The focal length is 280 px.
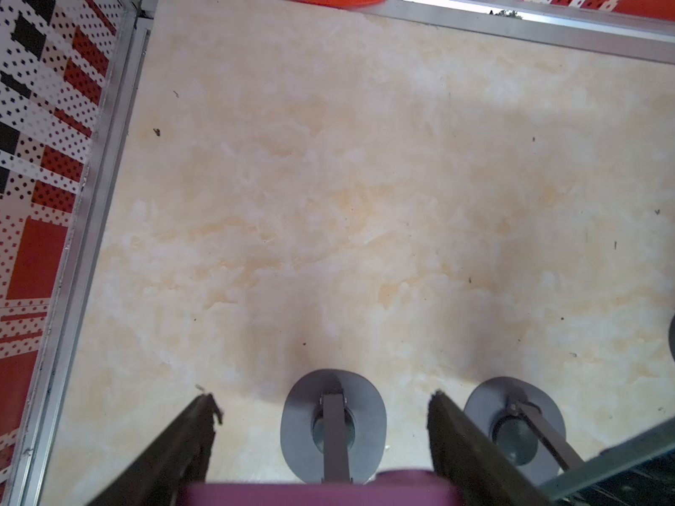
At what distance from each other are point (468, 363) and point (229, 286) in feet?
0.677

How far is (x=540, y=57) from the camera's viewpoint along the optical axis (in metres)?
0.272

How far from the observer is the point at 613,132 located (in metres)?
0.269

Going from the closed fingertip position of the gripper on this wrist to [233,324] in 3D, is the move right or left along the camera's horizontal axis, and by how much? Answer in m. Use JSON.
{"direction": "left", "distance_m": 0.081}

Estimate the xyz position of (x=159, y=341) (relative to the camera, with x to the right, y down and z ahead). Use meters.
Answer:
(-0.147, 0.068, 0.227)

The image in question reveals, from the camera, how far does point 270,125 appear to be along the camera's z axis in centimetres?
24.9

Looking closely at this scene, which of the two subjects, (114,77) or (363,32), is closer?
(363,32)

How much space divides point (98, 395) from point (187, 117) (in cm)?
23.1

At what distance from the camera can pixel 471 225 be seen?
25.3 centimetres

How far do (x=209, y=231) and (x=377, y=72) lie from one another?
20.1 centimetres

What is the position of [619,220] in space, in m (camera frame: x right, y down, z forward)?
(0.242, -0.026, 0.261)

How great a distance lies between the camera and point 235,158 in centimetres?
24.5

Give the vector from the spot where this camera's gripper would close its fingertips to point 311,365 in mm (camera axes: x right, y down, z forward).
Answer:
(-16, 36, 139)

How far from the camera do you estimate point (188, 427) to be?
0.246 feet

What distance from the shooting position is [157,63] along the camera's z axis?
0.248 metres

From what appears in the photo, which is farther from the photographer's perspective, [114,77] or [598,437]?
[114,77]

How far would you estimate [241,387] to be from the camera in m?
0.228

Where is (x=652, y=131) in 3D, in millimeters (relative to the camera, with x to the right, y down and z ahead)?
(281, -102, 271)

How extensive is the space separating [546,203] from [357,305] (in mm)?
184

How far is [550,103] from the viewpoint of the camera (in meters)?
0.268

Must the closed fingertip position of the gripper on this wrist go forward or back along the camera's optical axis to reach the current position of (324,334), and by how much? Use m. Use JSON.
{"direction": "forward", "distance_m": 0.142}

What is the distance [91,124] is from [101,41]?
0.262 ft

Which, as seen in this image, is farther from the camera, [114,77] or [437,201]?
[114,77]

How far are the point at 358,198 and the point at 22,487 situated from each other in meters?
0.397

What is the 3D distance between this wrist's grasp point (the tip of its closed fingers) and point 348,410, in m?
0.151
